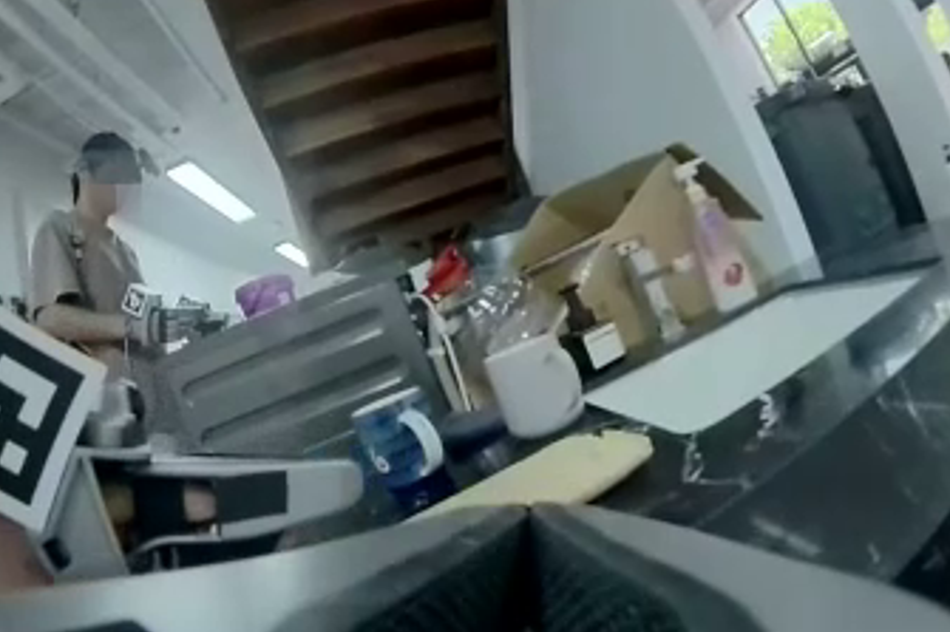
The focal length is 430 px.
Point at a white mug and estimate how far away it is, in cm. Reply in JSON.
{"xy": [540, 386], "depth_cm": 41.3}
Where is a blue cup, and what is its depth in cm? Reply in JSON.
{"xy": [387, 440], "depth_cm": 36.8}
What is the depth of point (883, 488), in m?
0.219
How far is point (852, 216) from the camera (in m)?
1.256
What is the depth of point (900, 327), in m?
0.293
